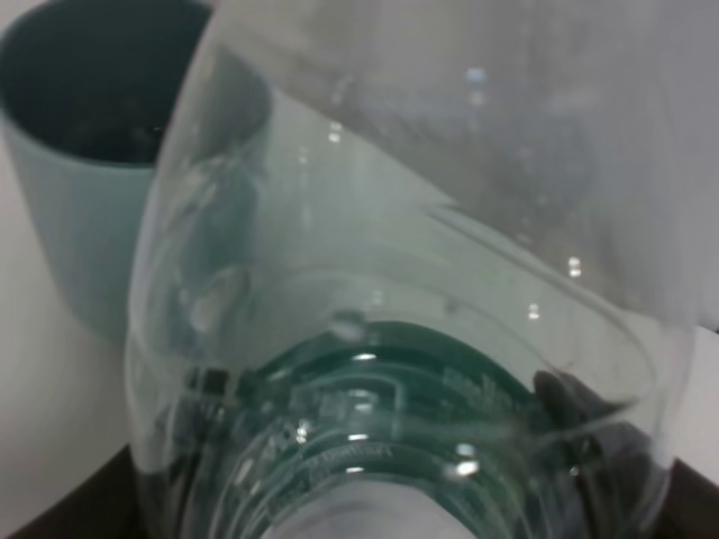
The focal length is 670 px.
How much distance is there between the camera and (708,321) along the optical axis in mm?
309

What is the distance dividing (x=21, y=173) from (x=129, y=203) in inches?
1.18

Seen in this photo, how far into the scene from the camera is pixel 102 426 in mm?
223

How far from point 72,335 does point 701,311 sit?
26.4 cm

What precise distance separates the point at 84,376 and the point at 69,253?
0.06 m

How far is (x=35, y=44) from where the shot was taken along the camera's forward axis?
0.613 feet

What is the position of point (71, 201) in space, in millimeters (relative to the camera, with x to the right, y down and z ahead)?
(-73, -19, 175)

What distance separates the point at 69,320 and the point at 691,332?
258 millimetres

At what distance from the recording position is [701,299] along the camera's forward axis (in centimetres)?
30.6

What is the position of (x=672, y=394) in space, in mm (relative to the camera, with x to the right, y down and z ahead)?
(129, 50, 280)

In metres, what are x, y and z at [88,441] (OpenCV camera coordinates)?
(-0.086, 0.054, 0.219)

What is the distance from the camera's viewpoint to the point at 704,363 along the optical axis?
29.8 cm

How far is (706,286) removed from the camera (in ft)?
0.99

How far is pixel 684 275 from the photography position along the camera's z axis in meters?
0.31

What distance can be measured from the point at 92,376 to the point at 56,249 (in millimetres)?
54

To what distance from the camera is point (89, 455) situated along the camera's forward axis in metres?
0.22

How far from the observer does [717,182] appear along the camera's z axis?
10.81 inches
